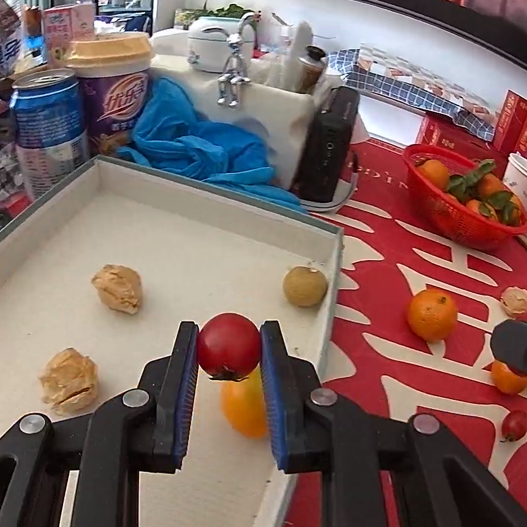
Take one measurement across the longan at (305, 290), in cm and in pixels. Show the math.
Physical size ~ 2.6 cm
Edge pixels: (305, 266), (305, 308)
Apparent size = 308 - 266 = 42 px
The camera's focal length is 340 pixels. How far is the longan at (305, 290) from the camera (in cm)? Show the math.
Depth = focal length * physical size / apparent size = 340 * 2.6 / 42 = 21.0 cm
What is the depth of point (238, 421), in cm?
13.6
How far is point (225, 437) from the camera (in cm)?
14.9
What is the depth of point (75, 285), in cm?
20.7
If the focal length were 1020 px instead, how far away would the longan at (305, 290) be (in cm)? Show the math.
Depth = focal length * physical size / apparent size = 1020 * 2.6 / 42 = 63.1 cm
